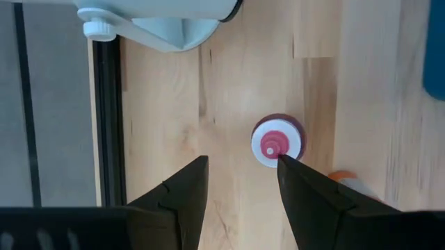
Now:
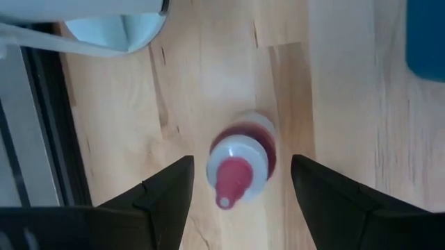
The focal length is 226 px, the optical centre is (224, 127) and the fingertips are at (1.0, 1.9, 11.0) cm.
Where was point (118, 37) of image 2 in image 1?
[177, 35]
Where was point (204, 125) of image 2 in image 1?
[238, 120]
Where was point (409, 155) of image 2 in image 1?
[418, 164]
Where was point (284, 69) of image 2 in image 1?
[314, 79]
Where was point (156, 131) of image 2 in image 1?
[194, 120]
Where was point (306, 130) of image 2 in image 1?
[327, 134]
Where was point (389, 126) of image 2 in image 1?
[402, 137]
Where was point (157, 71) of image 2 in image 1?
[203, 68]
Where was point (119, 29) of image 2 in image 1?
[178, 29]
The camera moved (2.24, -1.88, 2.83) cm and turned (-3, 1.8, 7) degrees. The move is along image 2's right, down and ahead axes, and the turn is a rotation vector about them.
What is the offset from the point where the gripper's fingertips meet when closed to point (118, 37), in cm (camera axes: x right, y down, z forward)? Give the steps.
Match in image 1: (177, 35)
Lens distortion: small
With the camera's turn undone = (177, 35) rotated by (3, -1.8, -7) degrees = (156, 27)
Disparity in x = 156 - 118 = 38 px
Pixels from centre = 156 - 224 = -68 px
Depth = (focal length * move right - pixels from centre * move ahead) / disparity = (226 * 2.24 - (-68) * 2.83) / 38 = (506.24 - (-192.44)) / 38 = 698.68 / 38 = 18.4 cm
Right of the camera = (x - centre x) * depth / focal length = (118 - 224) * 18.4 / 226 = -8.6 cm
Down from the camera = (y - centre y) * depth / focal length = (37 - 127) * 18.4 / 226 = -7.3 cm
Offset = (right, down, depth) - fingertips = (-8.6, -7.3, 18.4) - (1.0, 1.9, 11.0) = (-9.6, -9.2, 7.4) cm
Would closing now pinch that exact spot? no
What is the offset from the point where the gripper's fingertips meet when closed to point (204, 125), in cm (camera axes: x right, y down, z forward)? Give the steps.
Match in image 1: (238, 120)
Lens distortion: small
With the camera's turn undone = (238, 120) rotated by (3, -1.8, -7) degrees = (229, 107)
Disparity in x = 229 - 204 = 25 px
Pixels from centre = 229 - 224 = 5 px
Depth = (focal length * move right - pixels from centre * move ahead) / disparity = (226 * 2.24 - 5 * 2.83) / 25 = (506.24 - 14.15) / 25 = 492.09 / 25 = 19.7 cm
Right of the camera = (x - centre x) * depth / focal length = (204 - 224) * 19.7 / 226 = -1.7 cm
Down from the camera = (y - centre y) * depth / focal length = (125 - 127) * 19.7 / 226 = -0.2 cm
Offset = (right, down, depth) - fingertips = (-1.7, -0.2, 19.7) - (1.0, 1.9, 11.0) = (-2.7, -2.1, 8.7) cm
Would closing now pinch that exact spot? no
